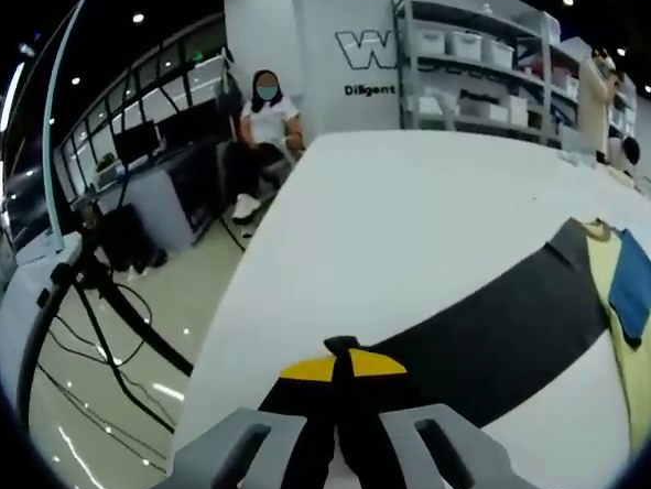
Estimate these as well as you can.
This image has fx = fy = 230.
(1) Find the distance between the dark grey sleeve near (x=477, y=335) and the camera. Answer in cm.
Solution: Approx. 14.3 centimeters
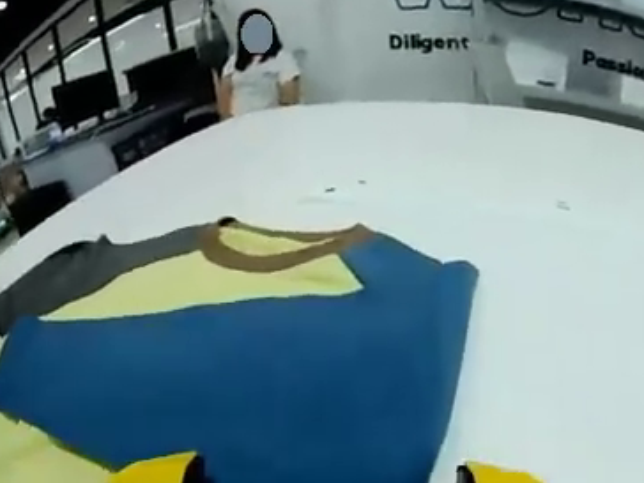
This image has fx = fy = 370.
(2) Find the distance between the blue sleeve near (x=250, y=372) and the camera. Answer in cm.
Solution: Approx. 16.8 centimeters
